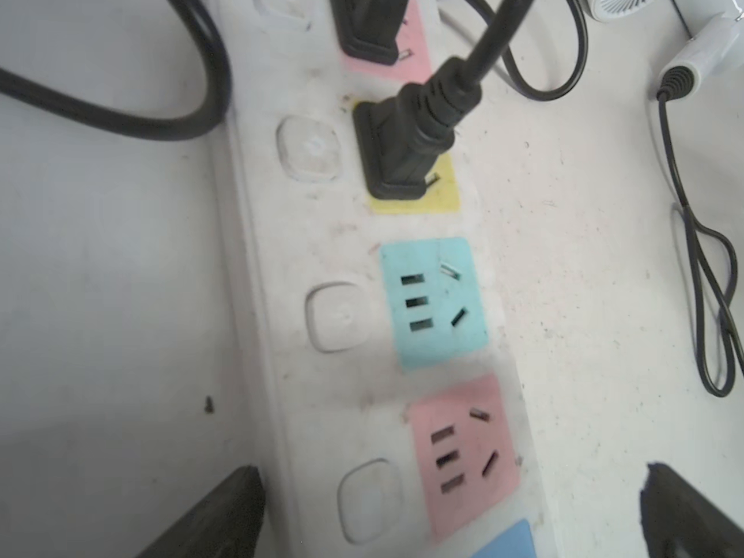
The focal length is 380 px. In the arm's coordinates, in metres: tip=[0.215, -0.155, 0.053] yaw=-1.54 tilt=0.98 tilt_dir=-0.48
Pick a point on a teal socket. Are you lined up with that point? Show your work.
Teal socket: at (434, 300)
Where the gripper would land, going straight down: (400, 468)
Gap right in the picture ~ 0.009 m
Gap up in the picture ~ 0.045 m
Picture right, in the arm's axes = (cos(yaw), sin(yaw)) = (cos(-1.54), sin(-1.54)) = (0.031, -1.000)
Picture up, in the arm's axes = (-sin(yaw), cos(yaw)) = (1.000, 0.031)
Move = gap right * picture right + gap up * picture up = 0.009 * (0.031, -1.000) + 0.045 * (1.000, 0.031) = (0.045, -0.008) m
New position = tip + move = (0.215, -0.155) + (0.045, -0.008) = (0.260, -0.163) m
Distance to move = sqrt(0.045**2 + (-0.008)**2) = 0.046 m
Lined up (within 0.02 m)? 0.046 >= 0.02, so no
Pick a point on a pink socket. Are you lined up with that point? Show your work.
Pink socket: at (417, 57)
Where the gripper would land, going straight down: (400, 468)
Gap right in the picture ~ -0.001 m
Gap up in the picture ~ 0.128 m
Picture right, in the arm's axes = (cos(yaw), sin(yaw)) = (cos(-1.54), sin(-1.54)) = (0.031, -1.000)
Picture up, in the arm's axes = (-sin(yaw), cos(yaw)) = (1.000, 0.031)
Move = gap right * picture right + gap up * picture up = -0.001 * (0.031, -1.000) + 0.128 * (1.000, 0.031) = (0.128, 0.005) m
New position = tip + move = (0.215, -0.155) + (0.128, 0.005) = (0.343, -0.150) m
Distance to move = sqrt(0.128**2 + 0.005**2) = 0.128 m
Lined up (within 0.02 m)? 0.128 >= 0.02, so no
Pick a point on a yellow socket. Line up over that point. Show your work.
Yellow socket: at (437, 199)
Where the gripper would land, going straight down: (400, 468)
Gap right in the picture ~ 0.010 m
Gap up in the picture ~ 0.078 m
Picture right, in the arm's axes = (cos(yaw), sin(yaw)) = (cos(-1.54), sin(-1.54)) = (0.031, -1.000)
Picture up, in the arm's axes = (-sin(yaw), cos(yaw)) = (1.000, 0.031)
Move = gap right * picture right + gap up * picture up = 0.010 * (0.031, -1.000) + 0.078 * (1.000, 0.031) = (0.078, -0.008) m
New position = tip + move = (0.215, -0.155) + (0.078, -0.008) = (0.293, -0.163) m
Distance to move = sqrt(0.078**2 + (-0.008)**2) = 0.078 m
Lined up before the move (within 0.02 m)? 0.078 >= 0.02, so no
